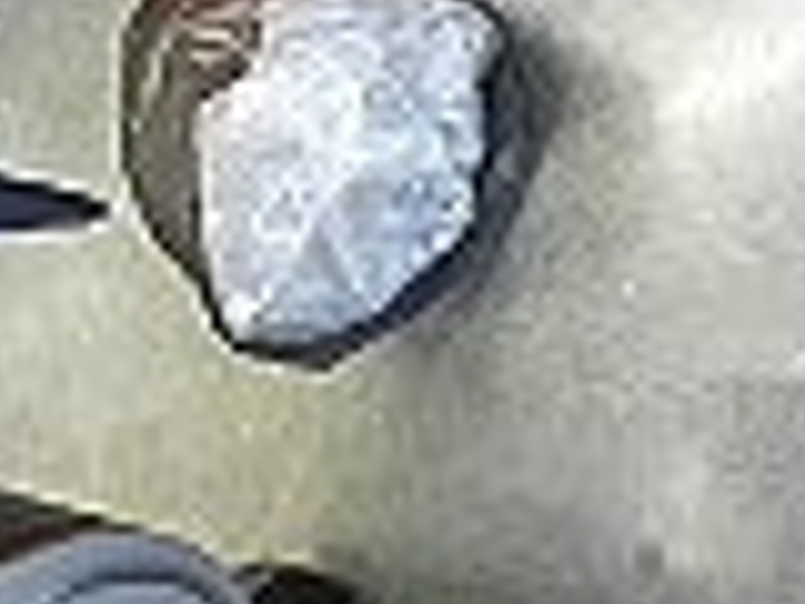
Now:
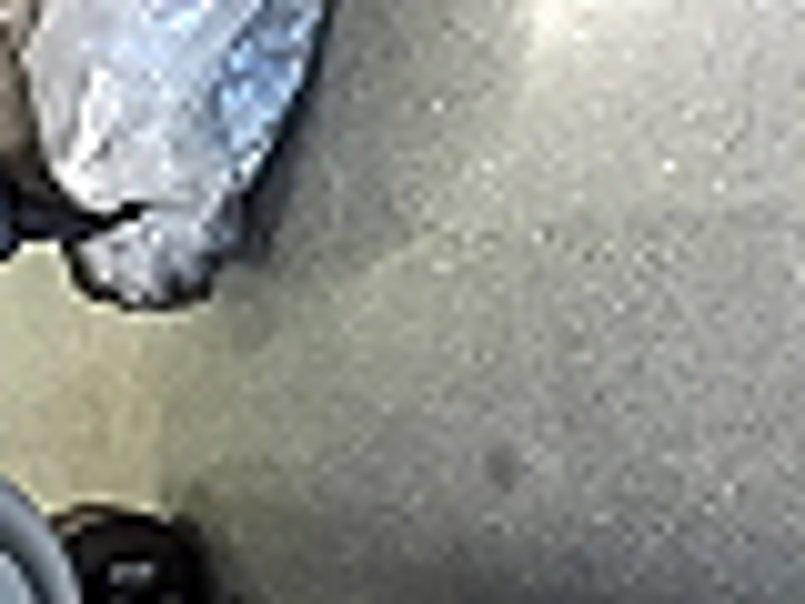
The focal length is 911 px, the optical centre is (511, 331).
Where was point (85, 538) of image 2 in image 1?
[276, 586]
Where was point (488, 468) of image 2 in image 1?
[636, 559]
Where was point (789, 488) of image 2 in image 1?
out of view
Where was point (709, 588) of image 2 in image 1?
out of view
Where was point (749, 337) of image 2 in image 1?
out of view
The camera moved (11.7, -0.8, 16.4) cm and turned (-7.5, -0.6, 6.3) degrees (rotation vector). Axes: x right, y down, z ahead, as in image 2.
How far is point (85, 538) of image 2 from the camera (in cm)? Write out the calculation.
Same point in image 1: (276, 586)
Lens distortion: small
Without the rotation = (276, 586) rotated by (7.5, 0.6, -6.3) degrees = (315, 484)
Shift in x = 315 − 85 = 230 px
Pixels from centre = 315 − 511 = -196 px
Depth = (focal length × move right − pixels from centre × move ahead) / shift = (911 × 11.7 − (-196) × 16.4) / 230 = (10658.7 − (-3214.4)) / 230 = 13873.1 / 230 = 60.3 cm
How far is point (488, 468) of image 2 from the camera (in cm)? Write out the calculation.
Same point in image 1: (636, 559)
Lens distortion: small
Without the rotation = (636, 559) rotated by (7.5, 0.6, -6.3) degrees = (660, 421)
Shift in x = 660 − 488 = 172 px
Pixels from centre = 660 − 511 = 149 px
Depth = (focal length × move right − pixels from centre × move ahead) / shift = (911 × 11.7 − 149 × 16.4) / 172 = (10658.7 − 2443.6) / 172 = 8215.1 / 172 = 47.8 cm
